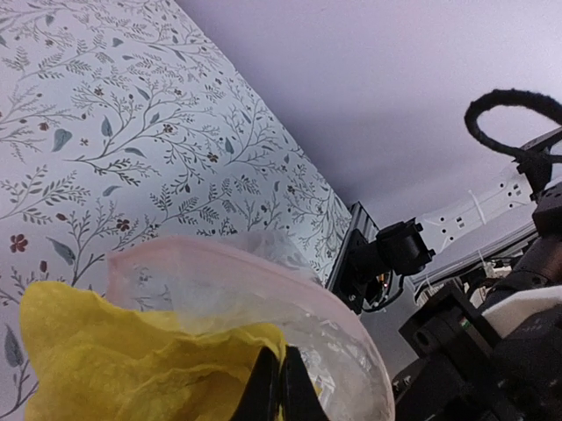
Operator: Tell me the distance from the camera to pixel (438, 83).
1) 520 mm
2) 284 mm
Robot: 1) 520 mm
Operator: Tell me the distance from the camera to pixel (332, 235).
1) 546 mm
2) 260 mm
Robot: 1) 546 mm
Operator: Tell me the distance from the camera to pixel (522, 218).
1) 553 mm
2) 266 mm
Robot: 1) 553 mm
Operator: Tell me the distance from the camera to pixel (179, 88).
1) 434 mm
2) 209 mm
Robot: 1) 434 mm
Operator: Tell me the distance from the camera to pixel (120, 98).
1) 562 mm
2) 332 mm
Robot: 2) 332 mm
Operator: Tell me the distance from the camera to pixel (138, 230).
1) 500 mm
2) 273 mm
Robot: 2) 273 mm
